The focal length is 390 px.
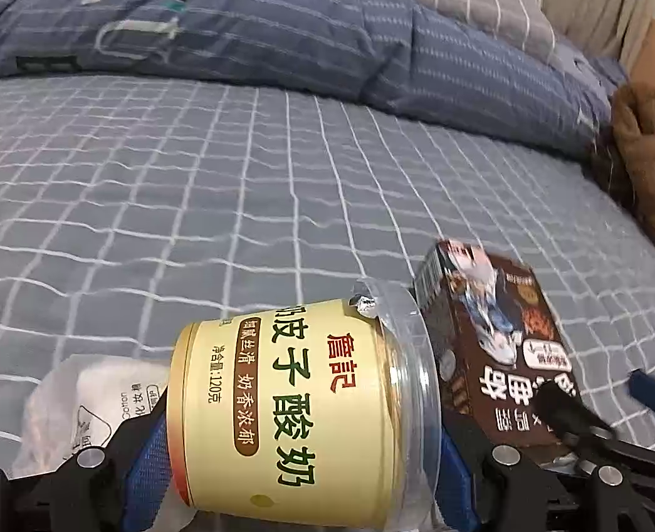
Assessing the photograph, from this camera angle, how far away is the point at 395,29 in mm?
558

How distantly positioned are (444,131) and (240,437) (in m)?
0.703

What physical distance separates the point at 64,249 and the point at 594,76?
120.9 cm

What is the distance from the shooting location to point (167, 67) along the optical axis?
55.7cm

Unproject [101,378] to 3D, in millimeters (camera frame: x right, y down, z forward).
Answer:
(-77, 38, 111)

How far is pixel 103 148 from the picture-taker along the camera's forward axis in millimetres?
364

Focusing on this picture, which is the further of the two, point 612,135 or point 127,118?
point 612,135

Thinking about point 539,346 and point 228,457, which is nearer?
point 228,457

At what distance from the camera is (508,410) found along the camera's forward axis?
6.92 inches

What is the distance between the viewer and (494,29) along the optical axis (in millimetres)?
668

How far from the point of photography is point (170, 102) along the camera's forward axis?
49.9 cm

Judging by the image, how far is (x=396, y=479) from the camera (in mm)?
81

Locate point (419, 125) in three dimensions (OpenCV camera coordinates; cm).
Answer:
(17.1, -25.7, 65.9)

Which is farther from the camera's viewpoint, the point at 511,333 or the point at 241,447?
the point at 511,333

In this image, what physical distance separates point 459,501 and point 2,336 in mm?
248

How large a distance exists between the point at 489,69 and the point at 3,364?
795 mm

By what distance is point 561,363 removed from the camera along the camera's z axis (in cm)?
20.8

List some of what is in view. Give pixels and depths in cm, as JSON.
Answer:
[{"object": "checked bed sheet", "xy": [50, 202], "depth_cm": 27.4}, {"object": "crumpled white wrapper", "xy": [81, 410], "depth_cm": 9.9}, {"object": "yellow yogurt cup", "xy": [301, 417], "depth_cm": 8.5}]
